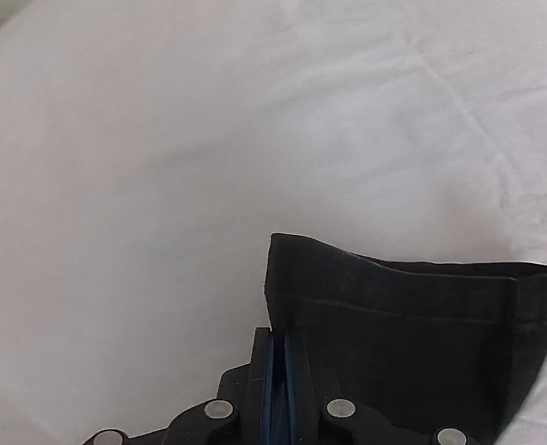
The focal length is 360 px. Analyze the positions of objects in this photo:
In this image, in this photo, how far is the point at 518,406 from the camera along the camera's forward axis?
0.146 m

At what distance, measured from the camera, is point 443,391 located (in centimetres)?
15.8

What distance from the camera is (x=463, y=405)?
15.4 cm

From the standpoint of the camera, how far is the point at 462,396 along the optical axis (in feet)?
0.509

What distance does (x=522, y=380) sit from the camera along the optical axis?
14.8 cm
